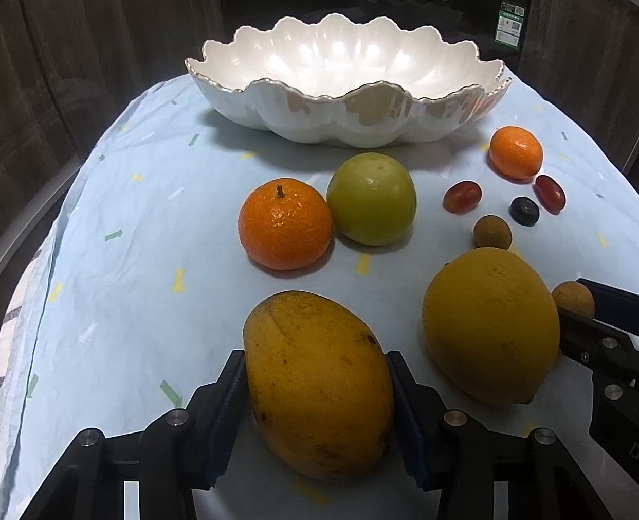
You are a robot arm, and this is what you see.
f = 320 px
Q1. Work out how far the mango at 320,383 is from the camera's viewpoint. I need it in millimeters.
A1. 85 mm

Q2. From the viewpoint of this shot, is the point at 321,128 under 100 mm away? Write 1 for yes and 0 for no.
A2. 0

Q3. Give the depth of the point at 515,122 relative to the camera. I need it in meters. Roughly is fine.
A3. 0.27 m

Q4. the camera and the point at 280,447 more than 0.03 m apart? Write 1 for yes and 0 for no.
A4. 1

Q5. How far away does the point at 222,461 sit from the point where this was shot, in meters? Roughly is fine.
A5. 0.07 m

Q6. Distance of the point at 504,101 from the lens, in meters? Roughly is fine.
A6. 0.30 m

